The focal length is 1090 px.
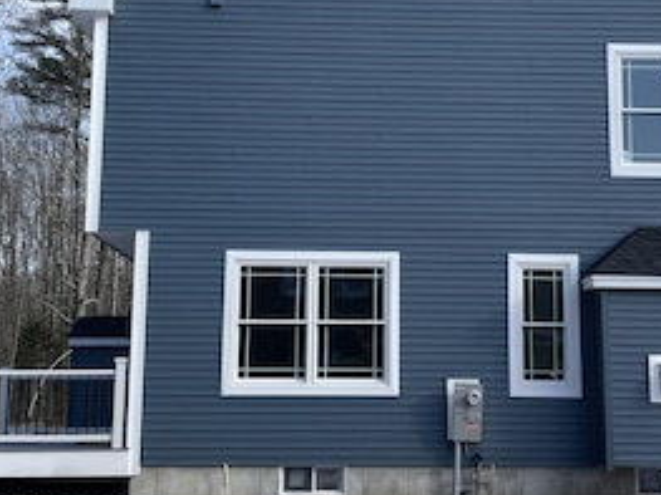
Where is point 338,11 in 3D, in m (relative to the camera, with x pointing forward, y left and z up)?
(12.39, -0.09, 2.72)

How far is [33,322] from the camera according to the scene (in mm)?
29332

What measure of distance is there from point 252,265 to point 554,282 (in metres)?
3.35

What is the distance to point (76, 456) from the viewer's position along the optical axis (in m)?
11.6

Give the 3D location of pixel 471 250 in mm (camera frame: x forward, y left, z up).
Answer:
(12046, -1572, -21)

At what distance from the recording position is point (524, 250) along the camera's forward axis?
12.0 m

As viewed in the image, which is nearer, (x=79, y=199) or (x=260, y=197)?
(x=260, y=197)

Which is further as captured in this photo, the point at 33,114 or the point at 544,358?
the point at 33,114

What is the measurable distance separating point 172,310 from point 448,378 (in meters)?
3.08

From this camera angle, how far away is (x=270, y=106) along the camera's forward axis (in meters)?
12.3

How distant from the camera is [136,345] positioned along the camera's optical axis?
468 inches

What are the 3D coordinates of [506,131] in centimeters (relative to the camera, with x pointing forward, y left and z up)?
(1219, -200, 132)

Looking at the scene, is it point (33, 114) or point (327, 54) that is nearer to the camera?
point (327, 54)

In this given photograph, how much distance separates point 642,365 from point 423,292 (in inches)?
96.9

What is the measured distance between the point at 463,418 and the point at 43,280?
70.9ft

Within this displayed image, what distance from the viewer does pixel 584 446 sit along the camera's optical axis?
11794 mm

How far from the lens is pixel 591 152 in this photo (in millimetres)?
12161

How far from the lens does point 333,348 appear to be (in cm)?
1207

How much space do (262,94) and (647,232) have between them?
15.1 ft

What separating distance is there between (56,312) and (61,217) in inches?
129

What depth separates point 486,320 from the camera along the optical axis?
39.3 feet
